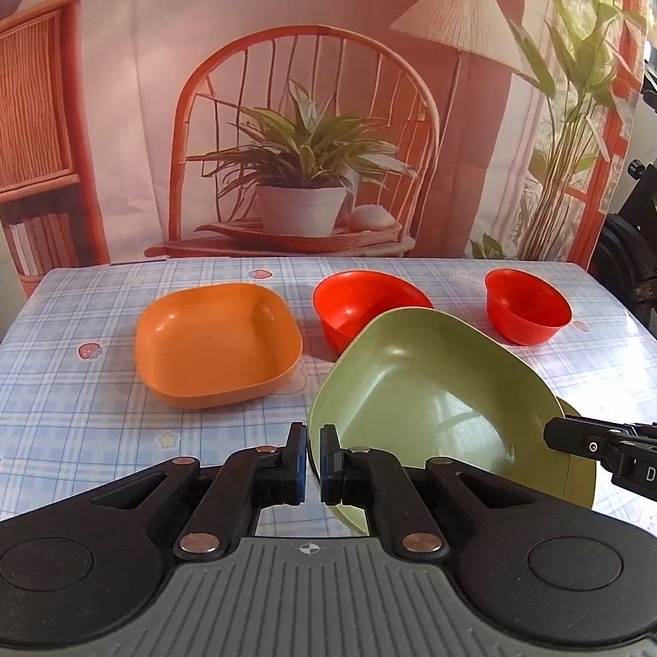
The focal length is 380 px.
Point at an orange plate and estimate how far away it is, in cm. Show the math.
Pixel: (217, 344)
Opposite edges: (134, 357), (300, 333)
Apparent size = √((300 − 134)² + (357 − 333)²) = 168 px
Actual size ≈ 15.0 cm
Depth = focal length × actual size / apparent size = 380 × 15.0 / 168 = 33.9 cm
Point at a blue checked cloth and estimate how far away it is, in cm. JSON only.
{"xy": [80, 420], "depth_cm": 28.3}
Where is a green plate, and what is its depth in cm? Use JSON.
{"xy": [424, 400], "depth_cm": 20.1}
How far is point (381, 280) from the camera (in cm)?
39.3
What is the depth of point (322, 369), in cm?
35.4
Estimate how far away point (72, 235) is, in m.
0.513
